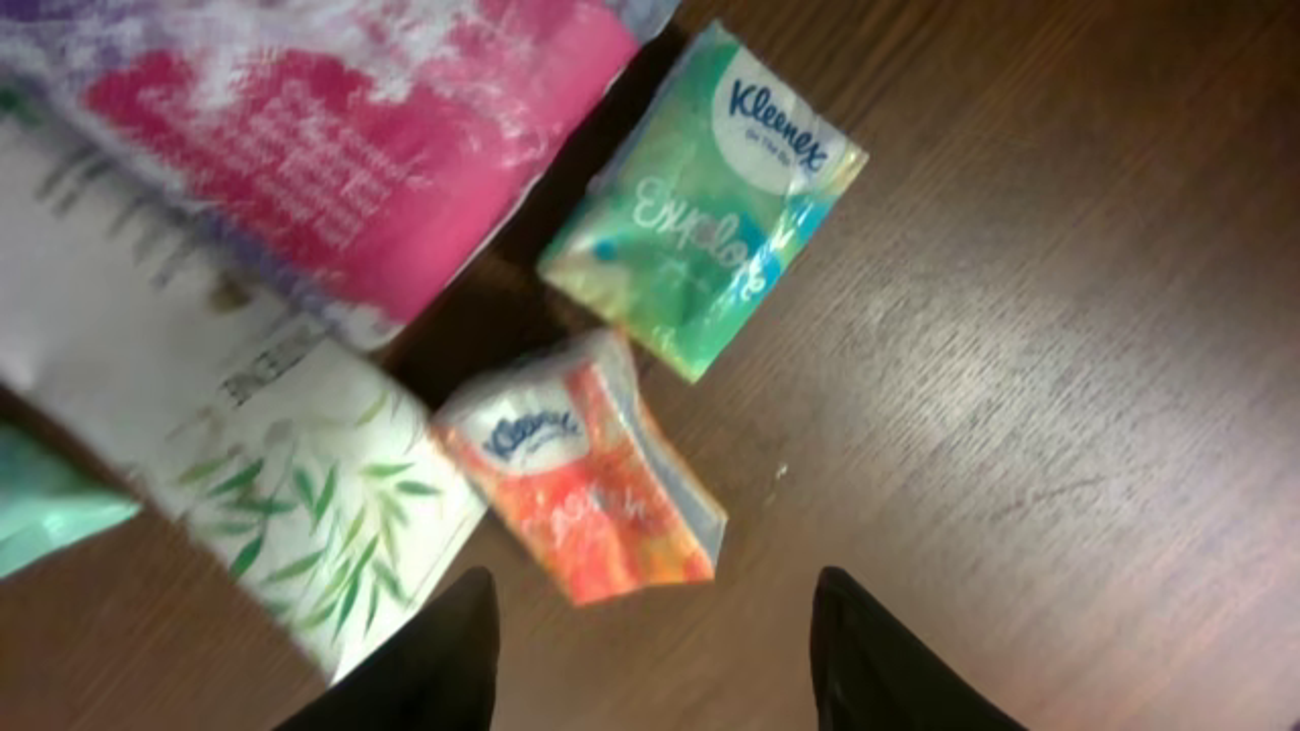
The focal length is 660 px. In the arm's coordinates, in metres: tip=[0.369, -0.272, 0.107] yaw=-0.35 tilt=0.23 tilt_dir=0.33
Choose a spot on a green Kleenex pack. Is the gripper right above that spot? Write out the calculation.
Green Kleenex pack: at (701, 204)
Where the gripper would land: (592, 420)
Error right in the picture ≈ 0.027 m
Error up in the picture ≈ 0.052 m
Picture right, in the arm's axes = (cos(yaw), sin(yaw)) = (cos(-0.35), sin(-0.35)) = (0.939, -0.343)
Picture up, in the arm's axes = (-sin(yaw), cos(yaw)) = (0.343, 0.939)
Move = error right · picture right + error up · picture up = 0.027 · (0.939, -0.343) + 0.052 · (0.343, 0.939) = (0.043, 0.040) m
Goal = tip + move = (0.369, -0.272) + (0.043, 0.040) = (0.412, -0.232) m
Distance to move = √(0.043² + 0.040²) = 0.059 m
Lined up (within 0.02 m)? 0.059 ≥ 0.02, so no
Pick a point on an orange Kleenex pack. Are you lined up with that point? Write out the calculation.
Orange Kleenex pack: at (583, 492)
Where the gripper would land: (592, 420)
Error right in the picture ≈ -0.002 m
Error up in the picture ≈ -0.023 m
Picture right, in the arm's axes = (cos(yaw), sin(yaw)) = (cos(-0.35), sin(-0.35)) = (0.939, -0.343)
Picture up, in the arm's axes = (-sin(yaw), cos(yaw)) = (0.343, 0.939)
Move = error right · picture right + error up · picture up = -0.002 · (0.939, -0.343) + (-0.023) · (0.343, 0.939) = (-0.010, -0.021) m
Goal = tip + move = (0.369, -0.272) + (-0.010, -0.021) = (0.359, -0.293) m
Distance to move = √((-0.010)² + (-0.021)²) = 0.023 m
Lined up (within 0.02 m)? 0.023 ≥ 0.02, so no
